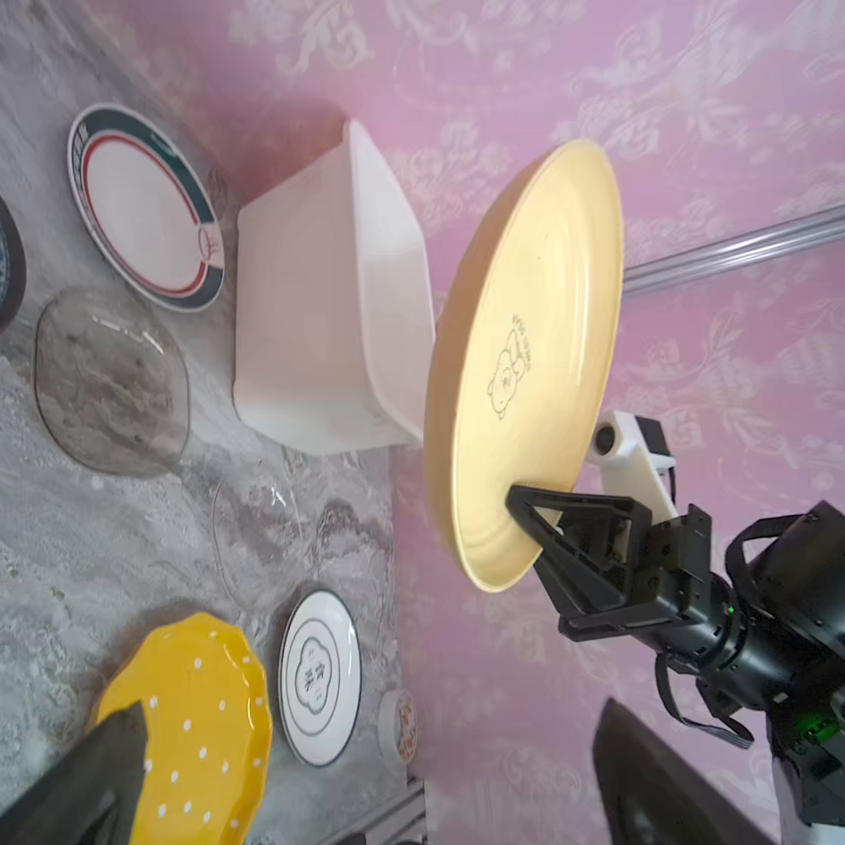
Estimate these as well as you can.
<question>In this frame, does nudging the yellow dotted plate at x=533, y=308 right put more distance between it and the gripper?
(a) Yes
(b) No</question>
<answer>a</answer>
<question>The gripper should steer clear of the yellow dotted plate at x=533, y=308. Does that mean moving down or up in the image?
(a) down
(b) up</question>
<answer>a</answer>
